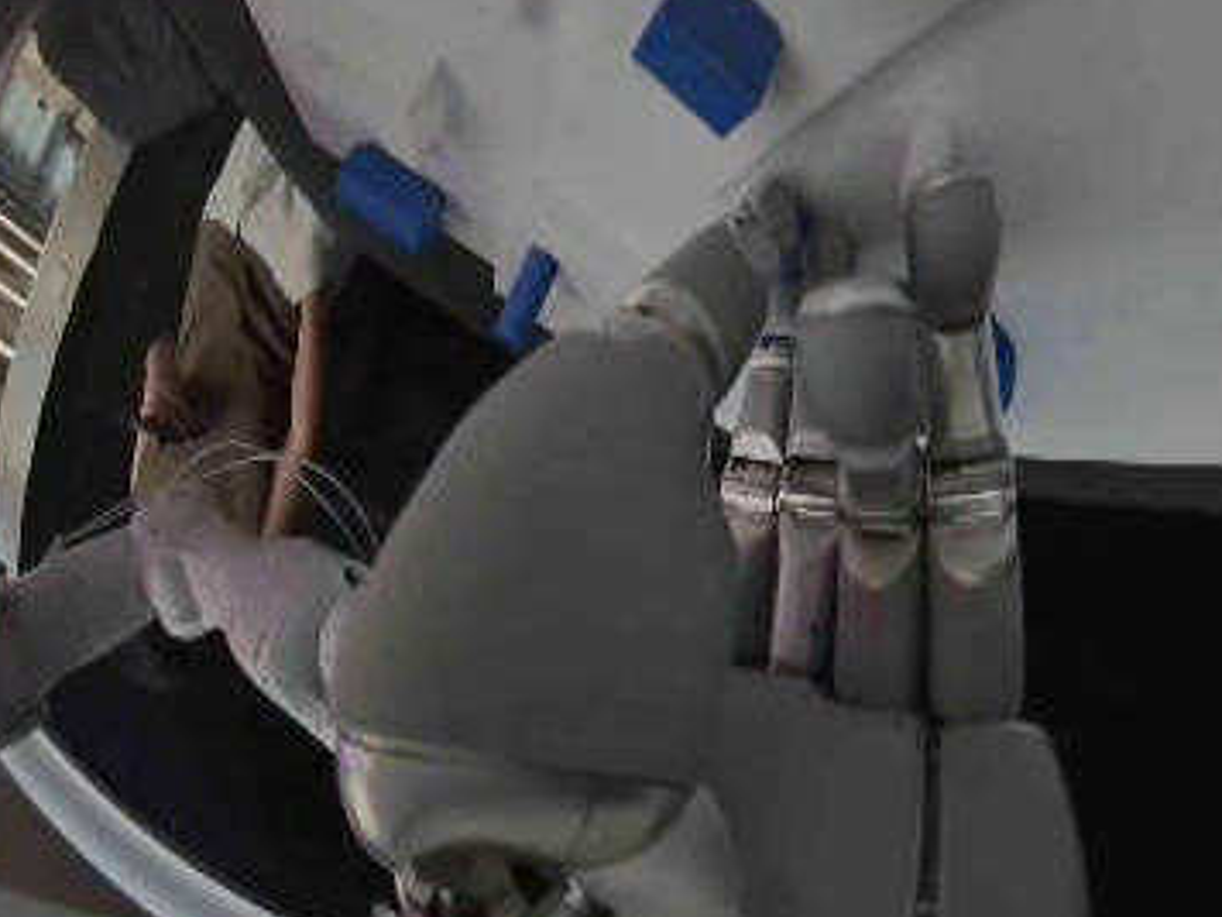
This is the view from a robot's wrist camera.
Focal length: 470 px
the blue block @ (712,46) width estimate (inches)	0.8
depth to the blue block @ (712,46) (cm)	6.4
